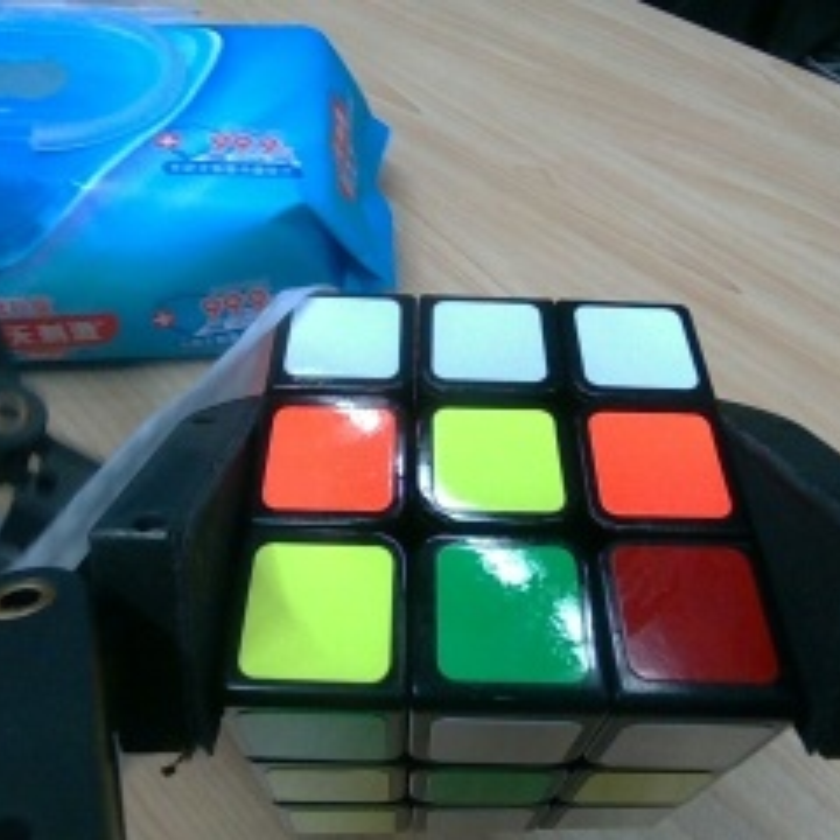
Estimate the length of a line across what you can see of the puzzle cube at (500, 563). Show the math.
Real span ≈ 4.9 cm
Edges: (243, 563), (757, 563)
Apparent span = 757 - 243 = 514 px
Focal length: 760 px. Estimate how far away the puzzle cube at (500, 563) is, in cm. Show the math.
Distance from the camera = focal length × real span / apparent span = 760 × 4.9 / 514 = 7.2 cm
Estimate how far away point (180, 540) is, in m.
0.058
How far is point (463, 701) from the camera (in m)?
0.064
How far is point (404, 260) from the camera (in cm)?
29.5
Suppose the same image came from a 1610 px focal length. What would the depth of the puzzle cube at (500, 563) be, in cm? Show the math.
Distance from the camera = focal length × real span / apparent span = 1610 × 4.9 / 514 = 15.3 cm
